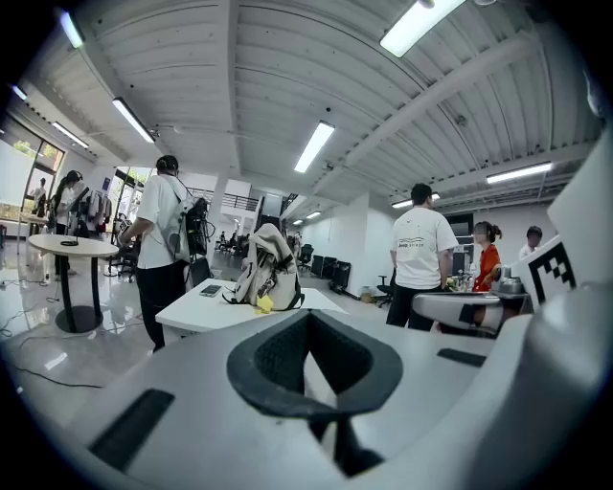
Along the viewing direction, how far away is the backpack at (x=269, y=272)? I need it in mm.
633 mm

